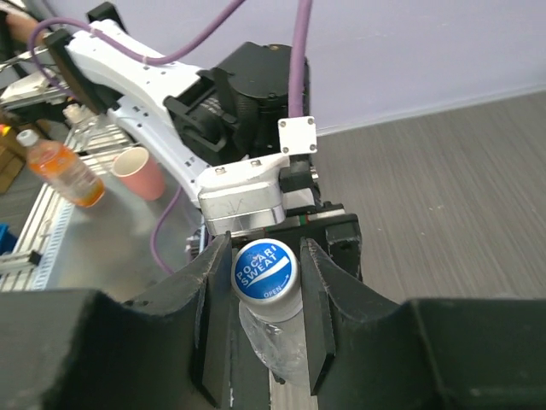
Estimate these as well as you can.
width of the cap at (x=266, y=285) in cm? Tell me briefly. About 1.9 cm, judging by the image.
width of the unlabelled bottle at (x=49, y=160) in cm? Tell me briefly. About 8.3 cm, judging by the image.
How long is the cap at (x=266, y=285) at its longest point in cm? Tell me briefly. About 3.4 cm, I think.
